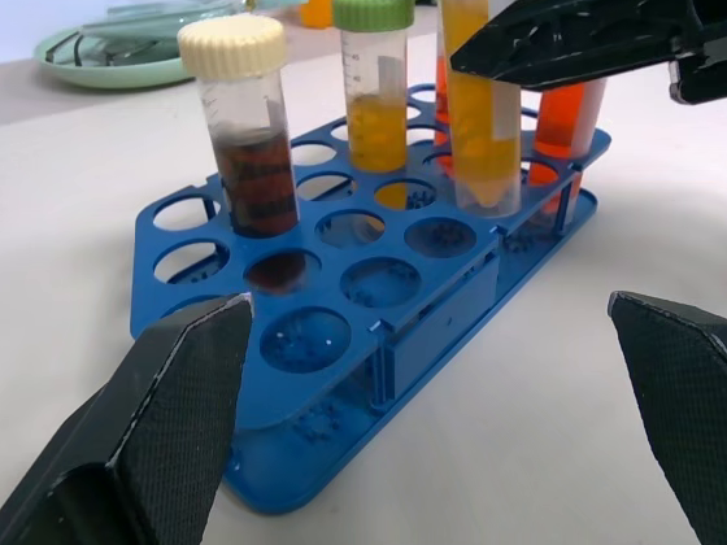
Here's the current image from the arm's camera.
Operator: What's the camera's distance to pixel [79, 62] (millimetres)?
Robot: Its depth is about 507 millimetres.
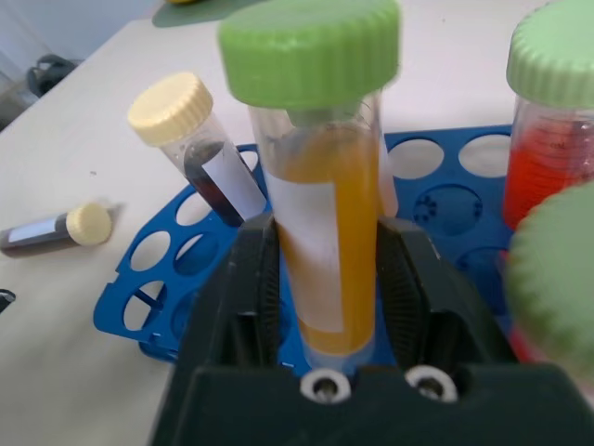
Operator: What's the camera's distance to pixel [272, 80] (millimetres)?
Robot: Its depth is about 64 millimetres.
